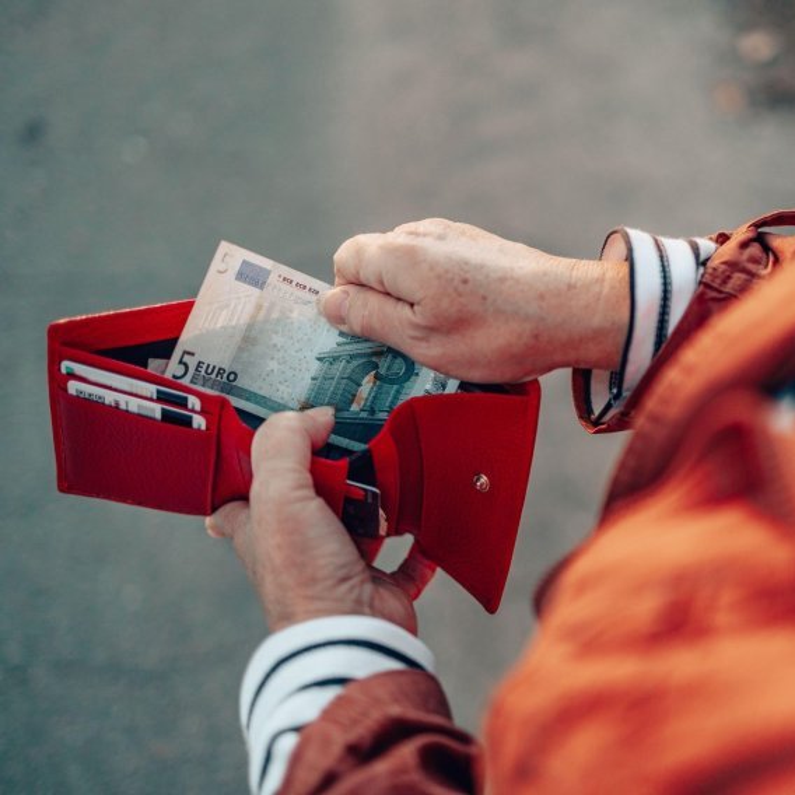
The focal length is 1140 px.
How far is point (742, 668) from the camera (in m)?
0.335
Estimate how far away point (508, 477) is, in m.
0.582
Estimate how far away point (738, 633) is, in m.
0.339
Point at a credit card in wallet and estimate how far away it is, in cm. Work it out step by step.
Location: (132, 385)
Endpoints: (60, 366), (200, 405)
Span in the image = √((200 - 60)² + (405 - 366)²) = 145 px
Real span ≈ 6.9 cm
Distance = focal length · real span / span in the image = 1140 · 6.9 / 145 = 54.2 cm
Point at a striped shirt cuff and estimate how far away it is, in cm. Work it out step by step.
Location: (647, 307)
Endpoints: (601, 423), (672, 238)
Span in the image = √((672 - 601)² + (423 - 238)²) = 198 px
Real span ≈ 9.7 cm
Distance = focal length · real span / span in the image = 1140 · 9.7 / 198 = 55.8 cm
